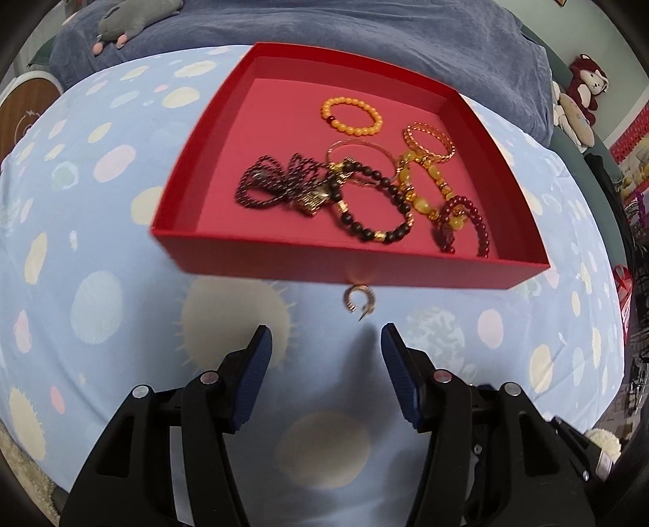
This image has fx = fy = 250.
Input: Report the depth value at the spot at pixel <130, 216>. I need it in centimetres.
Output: 13.3 cm
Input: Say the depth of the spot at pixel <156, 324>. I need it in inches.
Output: 4.4 in
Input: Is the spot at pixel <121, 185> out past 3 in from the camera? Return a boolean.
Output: true
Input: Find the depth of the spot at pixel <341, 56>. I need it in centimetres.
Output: 20.3 cm
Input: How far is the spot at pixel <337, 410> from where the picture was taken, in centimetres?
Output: 11.4 cm
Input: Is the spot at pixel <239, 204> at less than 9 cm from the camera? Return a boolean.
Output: false
